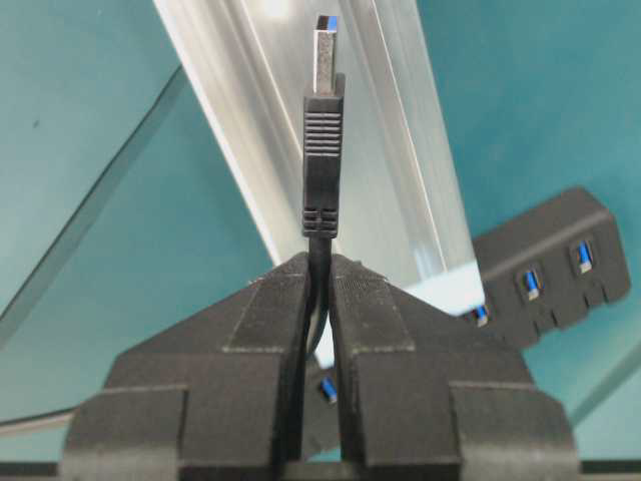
Operator: Are the camera and the surface at (x=30, y=330) separated by more than 40 cm?
1. Yes 2. No
Robot: 2.
Operator: I need to know which of the surface at (x=189, y=371) and the surface at (x=494, y=218) is farther from the camera.
1. the surface at (x=189, y=371) 2. the surface at (x=494, y=218)
Robot: 2.
Operator: So is the surface at (x=549, y=134) further from the camera than 16 cm, would you say?
1. Yes 2. No
Robot: 1.
Operator: How far away from the viewer does the surface at (x=372, y=378) sit?
1. 20 cm 2. 6 cm 3. 9 cm 4. 13 cm
Robot: 3.
Operator: Could you estimate how far the surface at (x=473, y=328) is from the camera?
1. 18 cm 2. 10 cm 3. 6 cm 4. 4 cm
Robot: 2.
Operator: From this vantage point, how far off is the surface at (x=25, y=318)?
1. 94 cm 2. 46 cm 3. 11 cm 4. 22 cm
Robot: 4.
